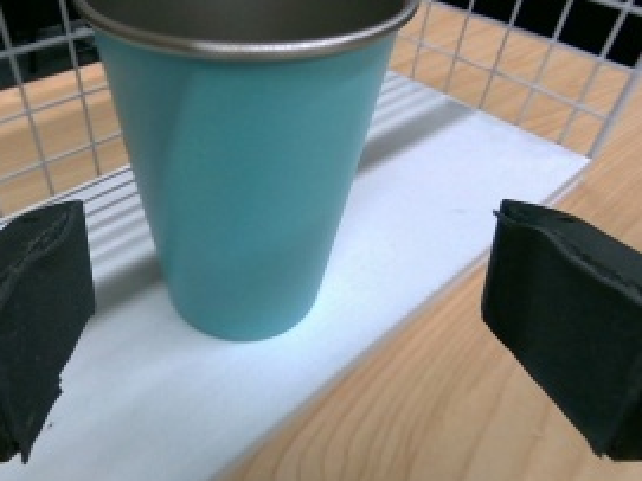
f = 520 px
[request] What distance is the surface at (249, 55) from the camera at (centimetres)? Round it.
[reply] The depth of the surface at (249, 55) is 10 centimeters.
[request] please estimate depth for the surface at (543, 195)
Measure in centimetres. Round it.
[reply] The photo places the surface at (543, 195) at a depth of 28 centimeters.
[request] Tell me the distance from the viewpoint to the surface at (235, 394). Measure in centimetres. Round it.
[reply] In this image, the depth of the surface at (235, 394) is roughly 17 centimeters.
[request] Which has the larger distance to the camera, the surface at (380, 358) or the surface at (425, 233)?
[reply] Of the pair the surface at (380, 358) and the surface at (425, 233), the one farther out is the surface at (425, 233).
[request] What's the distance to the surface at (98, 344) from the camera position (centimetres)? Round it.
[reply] The surface at (98, 344) has a depth from the camera of 17 centimeters.
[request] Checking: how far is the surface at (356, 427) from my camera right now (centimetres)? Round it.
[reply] Seen from the camera, the surface at (356, 427) lies at a depth of 18 centimeters.
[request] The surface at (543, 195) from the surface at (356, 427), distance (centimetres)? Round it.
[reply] In the real scene, the surface at (543, 195) and the surface at (356, 427) are separated by 16 centimeters, point to point.
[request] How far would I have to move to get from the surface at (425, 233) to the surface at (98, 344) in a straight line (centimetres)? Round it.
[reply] The actual distance between the surface at (425, 233) and the surface at (98, 344) is close to 15 centimeters.
